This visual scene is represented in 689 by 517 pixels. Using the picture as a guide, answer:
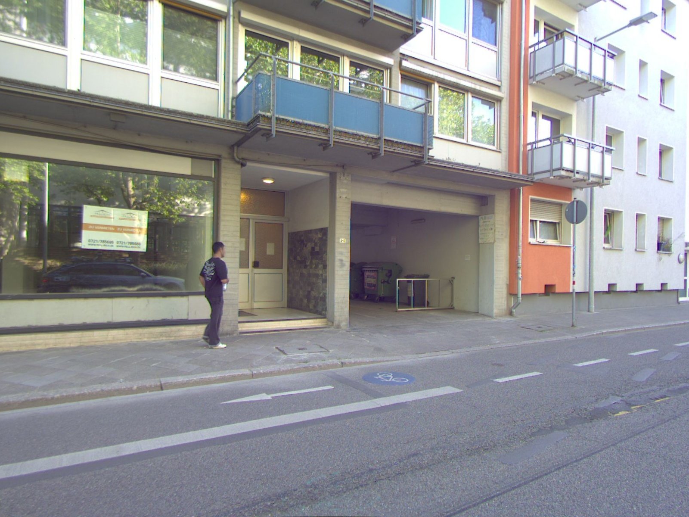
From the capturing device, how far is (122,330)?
23.8 ft

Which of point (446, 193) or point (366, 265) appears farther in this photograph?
point (366, 265)

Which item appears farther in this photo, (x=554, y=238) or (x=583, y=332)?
(x=554, y=238)

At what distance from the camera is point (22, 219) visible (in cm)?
1091

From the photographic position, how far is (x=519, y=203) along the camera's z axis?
41.2ft

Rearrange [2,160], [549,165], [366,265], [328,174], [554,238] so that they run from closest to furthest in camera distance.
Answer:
[2,160] < [328,174] < [549,165] < [554,238] < [366,265]

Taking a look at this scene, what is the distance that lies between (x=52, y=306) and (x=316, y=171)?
5587 mm

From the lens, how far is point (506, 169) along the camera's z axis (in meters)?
12.5

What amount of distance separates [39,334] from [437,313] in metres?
8.92

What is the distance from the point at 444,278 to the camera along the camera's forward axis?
13971 millimetres

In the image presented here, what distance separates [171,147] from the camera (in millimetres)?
7710

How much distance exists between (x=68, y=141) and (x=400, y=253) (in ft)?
37.1

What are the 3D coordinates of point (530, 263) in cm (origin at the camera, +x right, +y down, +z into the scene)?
(556, 13, 1285)

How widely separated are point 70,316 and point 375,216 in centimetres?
1137

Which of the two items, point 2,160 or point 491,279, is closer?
point 2,160

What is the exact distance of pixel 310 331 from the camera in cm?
866

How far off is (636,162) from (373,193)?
12107 millimetres

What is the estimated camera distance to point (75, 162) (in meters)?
6.95

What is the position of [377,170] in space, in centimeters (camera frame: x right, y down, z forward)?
(78, -200, 1004)

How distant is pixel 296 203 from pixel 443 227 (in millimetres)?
5433

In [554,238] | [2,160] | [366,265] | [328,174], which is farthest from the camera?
[366,265]

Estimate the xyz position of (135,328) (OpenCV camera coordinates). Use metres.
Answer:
(-3.68, 1.19, 7.38)

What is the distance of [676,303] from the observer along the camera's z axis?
53.5 feet
